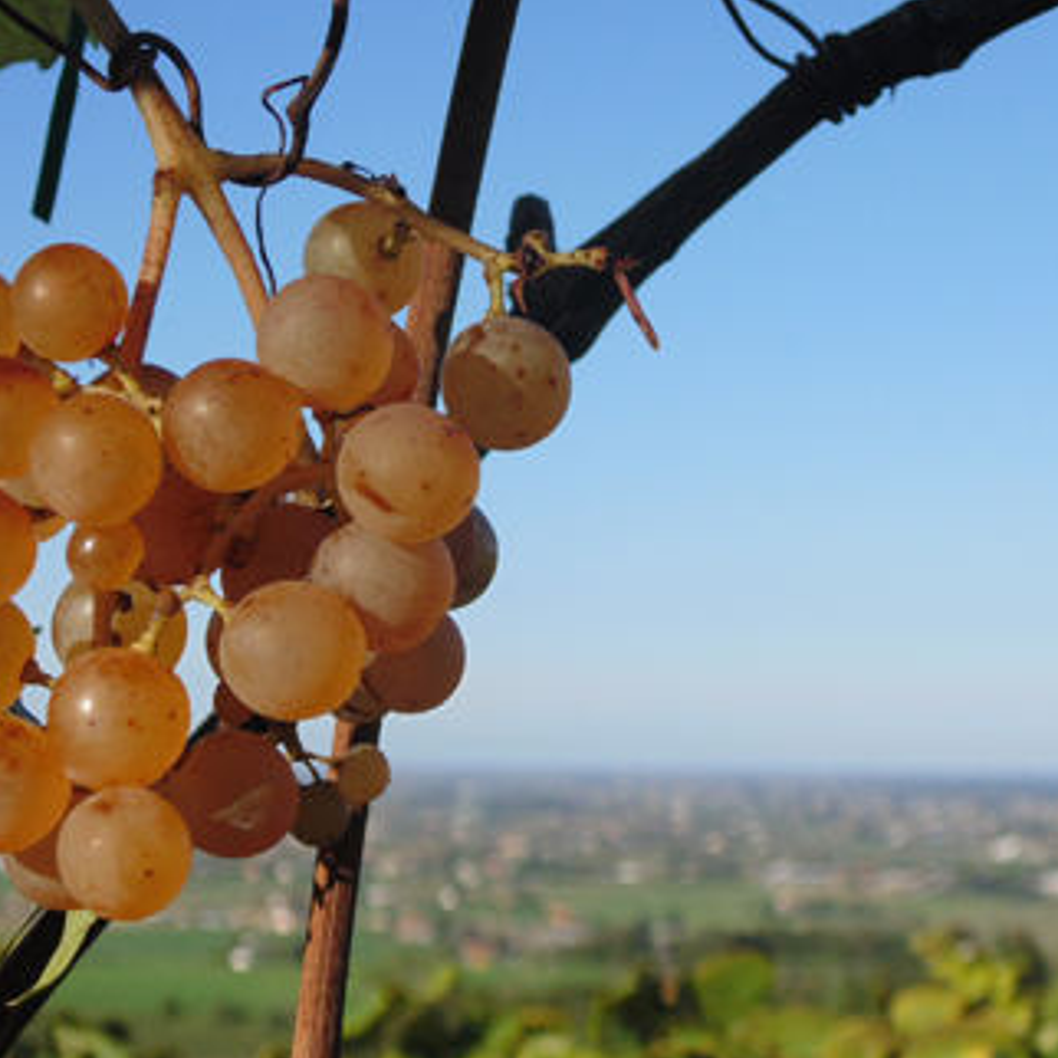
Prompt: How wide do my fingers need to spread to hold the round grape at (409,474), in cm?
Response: about 1.6 cm

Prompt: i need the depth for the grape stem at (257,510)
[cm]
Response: about 27.2 cm

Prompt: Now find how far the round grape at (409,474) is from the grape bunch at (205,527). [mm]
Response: about 37 mm

